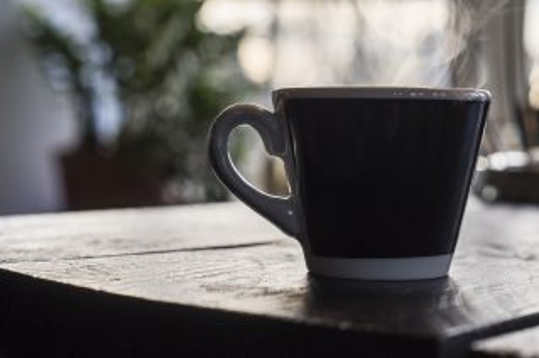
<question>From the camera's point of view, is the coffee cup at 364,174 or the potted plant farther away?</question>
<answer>The potted plant</answer>
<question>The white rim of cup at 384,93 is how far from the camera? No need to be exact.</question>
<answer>0.7 m</answer>
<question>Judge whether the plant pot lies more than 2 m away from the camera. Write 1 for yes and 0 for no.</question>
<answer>1</answer>
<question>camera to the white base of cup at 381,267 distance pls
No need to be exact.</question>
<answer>0.7 m</answer>
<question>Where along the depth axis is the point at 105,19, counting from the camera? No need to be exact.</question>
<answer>3.6 m</answer>
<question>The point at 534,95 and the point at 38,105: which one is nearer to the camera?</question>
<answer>The point at 534,95</answer>
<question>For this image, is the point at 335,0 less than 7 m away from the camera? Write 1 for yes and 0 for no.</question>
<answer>1</answer>
